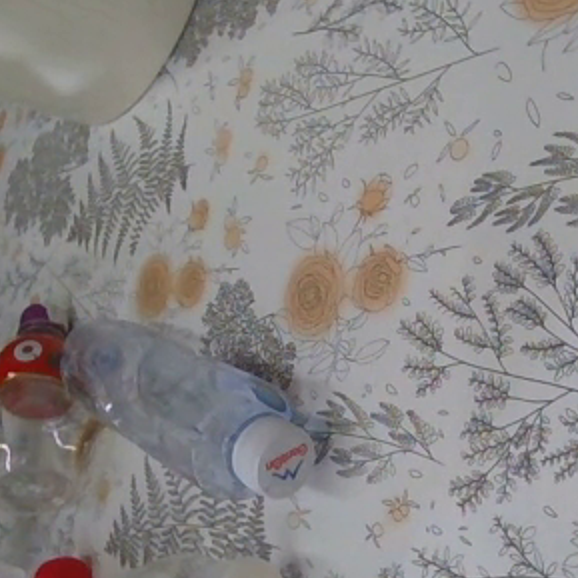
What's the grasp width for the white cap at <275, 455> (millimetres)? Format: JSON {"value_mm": 34}
